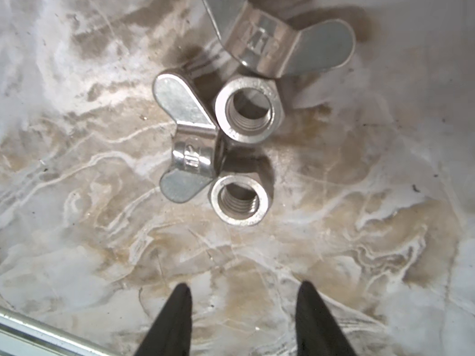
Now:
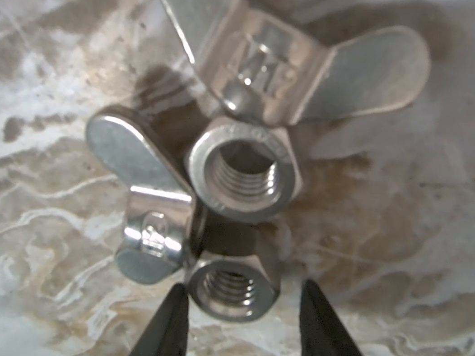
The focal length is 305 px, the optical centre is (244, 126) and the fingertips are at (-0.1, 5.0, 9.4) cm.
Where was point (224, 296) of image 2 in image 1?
[235, 209]
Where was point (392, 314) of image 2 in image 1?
[354, 228]
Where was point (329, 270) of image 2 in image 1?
[308, 192]
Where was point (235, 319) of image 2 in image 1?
[243, 228]
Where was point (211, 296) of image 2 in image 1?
[226, 208]
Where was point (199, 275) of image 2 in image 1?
[218, 189]
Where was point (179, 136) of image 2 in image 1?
[207, 94]
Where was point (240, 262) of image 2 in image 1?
[246, 176]
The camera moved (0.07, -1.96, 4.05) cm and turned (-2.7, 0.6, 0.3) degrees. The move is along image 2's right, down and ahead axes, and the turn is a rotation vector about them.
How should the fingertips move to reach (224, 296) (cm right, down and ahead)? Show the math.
Same point in image 1: (235, 209)
Lens distortion: small
With the camera's turn undone = (235, 209) rotated by (2.7, -0.6, -0.3) degrees = (232, 194)
Parallax in y = 194 − 296 = -102 px
Pixels from centre = 194 − 126 = 68 px
Depth = (focal length × move down − pixels from centre × move ahead) / parallax = (305 × (-1.96) − 68 × 4.05) / (-102) = (-597.8 − 275.4) / (-102) = -873.2 / (-102) = 8.6 cm
Right of the camera ≈ -0.6 cm
Down from the camera ≈ 4.5 cm
Offset = (right, down, depth) − fingertips = (-0.6, 4.5, 8.6) − (-0.1, 5.0, 9.4) = (-0.5, -0.5, -0.8) cm
Between the fingers? yes
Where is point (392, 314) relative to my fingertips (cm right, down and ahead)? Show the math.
Same point in image 1: (354, 228)
Lens distortion: small
With the camera's turn undone = (354, 228) rotated by (2.7, -0.6, -0.3) degrees = (349, 211)
Parallax in y = 211 − 314 = -103 px
Pixels from centre = 211 − 126 = 85 px
Depth = (focal length × move down − pixels from centre × move ahead) / parallax = (305 × (-1.96) − 85 × 4.05) / (-103) = (-597.8 − 344.25) / (-103) = -942.05 / (-103) = 9.1 cm
Right of the camera ≈ 4.4 cm
Down from the camera ≈ 5.3 cm
Offset = (right, down, depth) − fingertips = (4.4, 5.3, 9.1) − (-0.1, 5.0, 9.4) = (4.5, 0.3, -0.3) cm
Between the fingers? maybe
